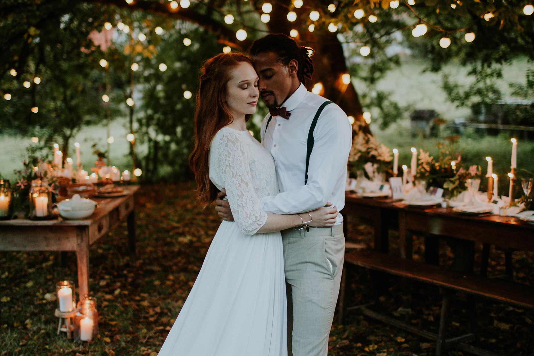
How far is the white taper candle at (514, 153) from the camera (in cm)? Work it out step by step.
Edges: (513, 137), (513, 169)
Actual size ≈ 24.7 cm
Size in the image = 169 - 137 = 32 px
Focal length ≈ 440 px
Distance from the camera = focal length * actual size / size in the image = 440 * 24.7 / 32 = 339.6 cm
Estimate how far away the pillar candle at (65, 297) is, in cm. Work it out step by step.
Edges: (65, 286), (65, 312)
Actual size ≈ 18.3 cm
Size in the image = 312 - 286 = 26 px
Distance from the camera = focal length * actual size / size in the image = 440 * 18.3 / 26 = 309.7 cm
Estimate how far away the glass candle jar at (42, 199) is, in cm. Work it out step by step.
Edges: (39, 178), (39, 219)
Actual size ≈ 28.6 cm
Size in the image = 219 - 178 = 41 px
Distance from the camera = focal length * actual size / size in the image = 440 * 28.6 / 41 = 306.9 cm
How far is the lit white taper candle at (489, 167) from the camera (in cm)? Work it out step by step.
Edges: (489, 156), (489, 177)
Actual size ≈ 17.3 cm
Size in the image = 177 - 156 = 21 px
Distance from the camera = focal length * actual size / size in the image = 440 * 17.3 / 21 = 362.5 cm
